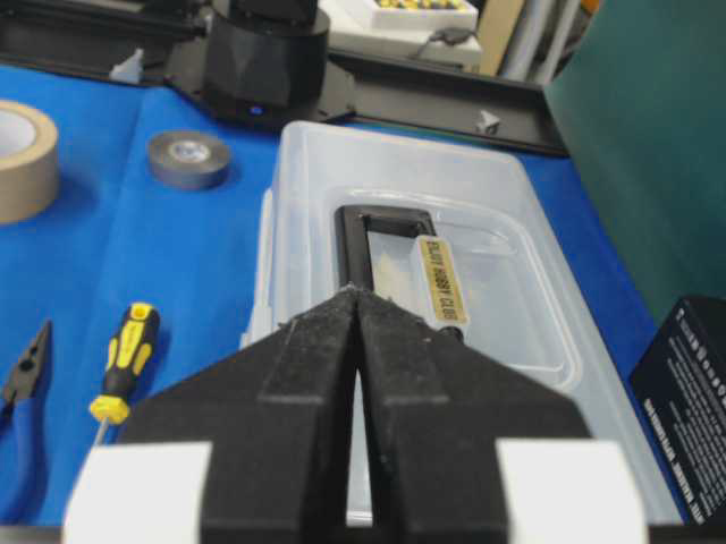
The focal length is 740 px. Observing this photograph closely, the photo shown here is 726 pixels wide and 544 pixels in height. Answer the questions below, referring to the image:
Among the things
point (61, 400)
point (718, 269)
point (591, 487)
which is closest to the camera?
point (591, 487)

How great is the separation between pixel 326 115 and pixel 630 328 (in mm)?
364

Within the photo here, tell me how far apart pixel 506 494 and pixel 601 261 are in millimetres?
637

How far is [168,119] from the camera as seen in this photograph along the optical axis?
2.331 feet

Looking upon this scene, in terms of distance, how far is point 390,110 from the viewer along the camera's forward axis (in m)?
0.84

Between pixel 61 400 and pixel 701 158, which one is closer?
pixel 61 400

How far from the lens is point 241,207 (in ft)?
2.05

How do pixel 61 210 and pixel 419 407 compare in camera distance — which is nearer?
pixel 419 407

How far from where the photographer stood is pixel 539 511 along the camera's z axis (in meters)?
0.08

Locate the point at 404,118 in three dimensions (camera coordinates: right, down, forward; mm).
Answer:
(52, -184, 827)

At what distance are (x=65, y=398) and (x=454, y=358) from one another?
0.38 m

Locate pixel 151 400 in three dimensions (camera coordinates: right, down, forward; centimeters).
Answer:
(-2.8, 1.6, 9.9)

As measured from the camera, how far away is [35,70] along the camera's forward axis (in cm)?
73.4

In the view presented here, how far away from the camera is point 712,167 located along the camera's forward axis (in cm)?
58.8

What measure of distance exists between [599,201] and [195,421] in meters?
0.72

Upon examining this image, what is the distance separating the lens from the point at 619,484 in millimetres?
80

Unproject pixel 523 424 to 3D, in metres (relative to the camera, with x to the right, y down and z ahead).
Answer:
(0.020, 0.018, 0.091)

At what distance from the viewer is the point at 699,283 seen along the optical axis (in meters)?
0.59

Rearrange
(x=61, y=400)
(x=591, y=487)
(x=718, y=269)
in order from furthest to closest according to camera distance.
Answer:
(x=718, y=269) > (x=61, y=400) > (x=591, y=487)

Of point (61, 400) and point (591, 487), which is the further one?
point (61, 400)

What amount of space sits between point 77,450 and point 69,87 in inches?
17.21

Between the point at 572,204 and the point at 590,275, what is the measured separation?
0.394 ft

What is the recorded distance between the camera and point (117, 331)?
0.47 metres
